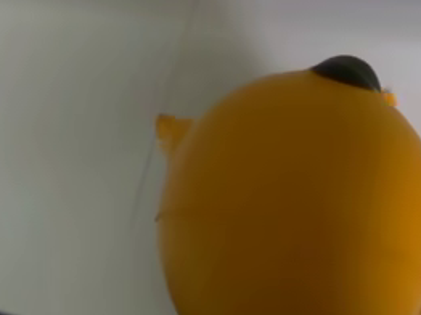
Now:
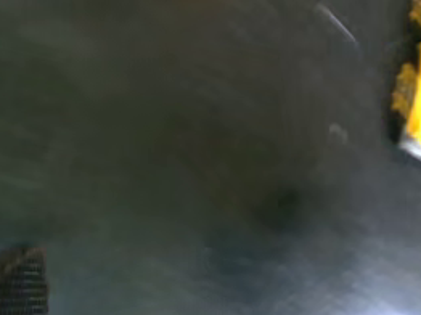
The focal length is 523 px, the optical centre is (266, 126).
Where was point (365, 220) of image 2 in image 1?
out of view
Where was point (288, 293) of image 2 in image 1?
out of view
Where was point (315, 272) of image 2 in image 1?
out of view
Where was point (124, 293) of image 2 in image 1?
out of view
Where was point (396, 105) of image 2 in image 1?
out of view
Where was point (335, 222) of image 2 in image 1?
out of view
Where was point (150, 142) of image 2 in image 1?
out of view
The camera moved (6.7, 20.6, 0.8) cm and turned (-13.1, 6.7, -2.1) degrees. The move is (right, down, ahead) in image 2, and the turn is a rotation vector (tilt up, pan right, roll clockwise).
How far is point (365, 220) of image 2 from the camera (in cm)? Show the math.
Same point in image 1: out of view, so can't triangulate
Estimated depth ≈ 23.3 cm
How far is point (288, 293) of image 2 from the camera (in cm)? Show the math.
Same point in image 1: out of view, so can't triangulate
Estimated depth ≈ 22.7 cm
